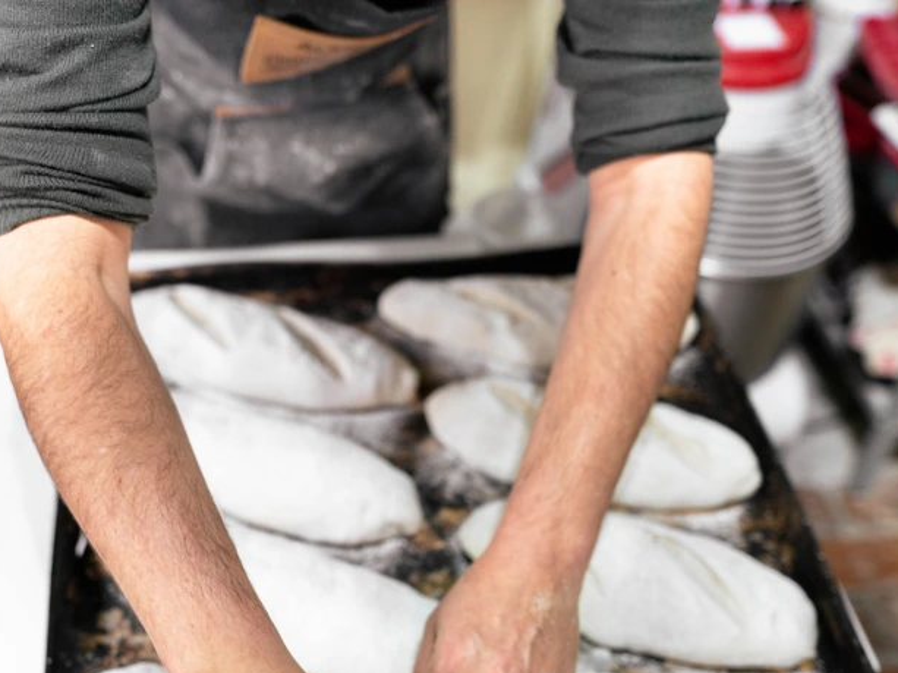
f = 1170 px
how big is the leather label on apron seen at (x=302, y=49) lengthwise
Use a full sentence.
The actual length of the leather label on apron seen at (x=302, y=49) is close to 13.0 centimeters.
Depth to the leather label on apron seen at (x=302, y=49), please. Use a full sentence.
Relative to the camera, the leather label on apron seen at (x=302, y=49) sits at a depth of 77.5 centimeters.
